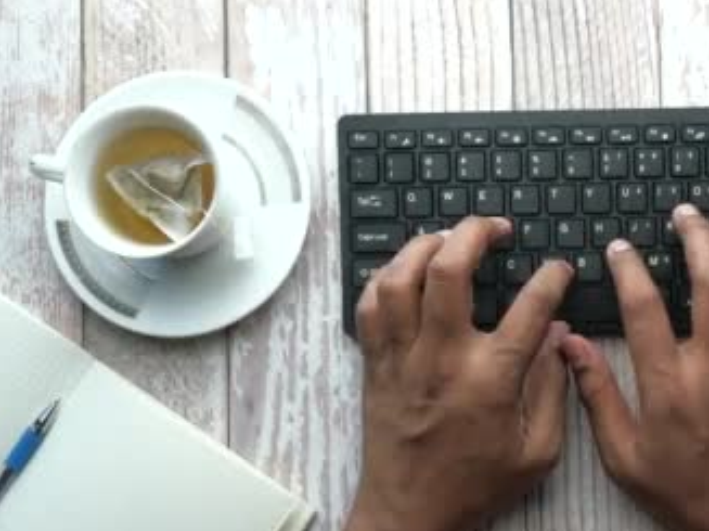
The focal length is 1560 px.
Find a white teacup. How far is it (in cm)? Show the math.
Position in the image: (85, 183)
Endpoints: (37, 154), (228, 217)
Size in the image = √((228 − 37)² + (217 − 154)²) = 201 px
Physical size ≈ 10.2 cm
Depth = focal length × physical size ÷ size in the image = 1560 × 10.2 ÷ 201 = 79.2 cm
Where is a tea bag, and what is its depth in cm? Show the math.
Position in the image: (163, 191)
Endpoints: (109, 170), (202, 206)
Size in the image = √((202 − 109)² + (206 − 170)²) = 100 px
Physical size ≈ 5.2 cm
Depth = focal length × physical size ÷ size in the image = 1560 × 5.2 ÷ 100 = 81.1 cm
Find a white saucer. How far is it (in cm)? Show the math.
Position in the image: (220, 265)
Endpoints: (124, 328), (267, 111)
Size in the image = √((267 − 124)² + (328 − 111)²) = 260 px
Physical size ≈ 14.2 cm
Depth = focal length × physical size ÷ size in the image = 1560 × 14.2 ÷ 260 = 85.2 cm
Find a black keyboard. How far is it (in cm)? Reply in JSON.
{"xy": [612, 193], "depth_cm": 84.4}
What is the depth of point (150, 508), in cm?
84.2
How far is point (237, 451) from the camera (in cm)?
86.2
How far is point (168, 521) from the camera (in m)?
0.84
